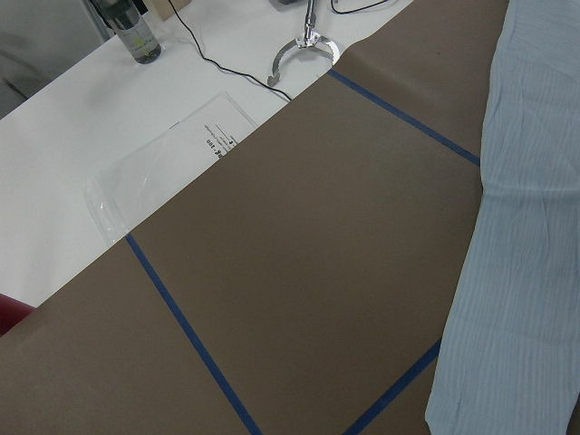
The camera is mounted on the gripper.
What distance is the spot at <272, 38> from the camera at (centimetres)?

About 92.0cm

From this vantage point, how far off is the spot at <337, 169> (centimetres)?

About 57.3cm

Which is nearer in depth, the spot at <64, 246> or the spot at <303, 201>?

The spot at <303, 201>

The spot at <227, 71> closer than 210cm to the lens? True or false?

True

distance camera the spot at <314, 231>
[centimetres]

About 53.4cm

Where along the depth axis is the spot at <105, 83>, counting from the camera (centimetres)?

About 100.4cm

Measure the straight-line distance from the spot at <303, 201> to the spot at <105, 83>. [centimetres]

About 70.4cm

